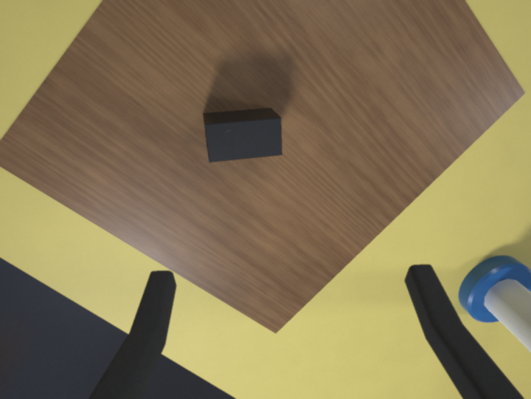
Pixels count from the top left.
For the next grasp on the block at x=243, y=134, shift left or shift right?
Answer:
left
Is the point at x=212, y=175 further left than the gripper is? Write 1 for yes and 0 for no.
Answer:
1
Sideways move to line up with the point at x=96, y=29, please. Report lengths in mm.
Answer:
135 mm to the left
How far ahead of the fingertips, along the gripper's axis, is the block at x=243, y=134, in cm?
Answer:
17.5 cm
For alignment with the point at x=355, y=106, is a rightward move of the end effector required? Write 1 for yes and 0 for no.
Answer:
1
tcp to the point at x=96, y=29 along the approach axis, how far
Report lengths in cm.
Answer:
22.2 cm
